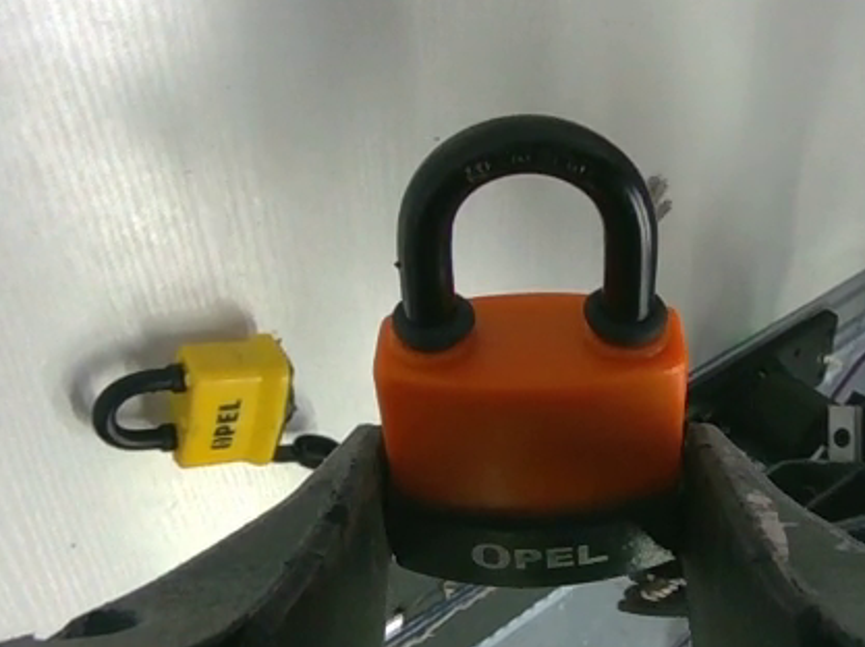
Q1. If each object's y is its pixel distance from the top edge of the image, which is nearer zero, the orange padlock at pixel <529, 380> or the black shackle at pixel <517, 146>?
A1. the black shackle

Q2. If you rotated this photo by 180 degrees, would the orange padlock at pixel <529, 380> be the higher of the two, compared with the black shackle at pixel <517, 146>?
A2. yes

